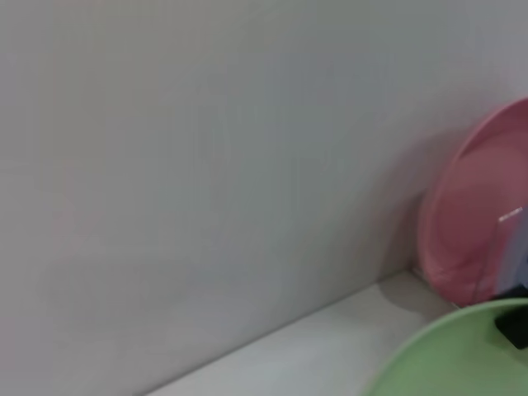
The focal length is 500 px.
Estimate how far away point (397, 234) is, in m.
0.479
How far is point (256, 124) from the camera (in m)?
0.330
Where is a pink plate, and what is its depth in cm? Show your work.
Pixel: (475, 223)
Endpoints: (441, 294), (510, 105)
Size in pixels = √((510 − 441)² + (294 − 105)²) = 201 px
Real size ≈ 17.0 cm
Depth = focal length × real size ÷ size in pixels = 500 × 17.0 ÷ 201 = 42.3 cm
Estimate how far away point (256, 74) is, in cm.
31.0
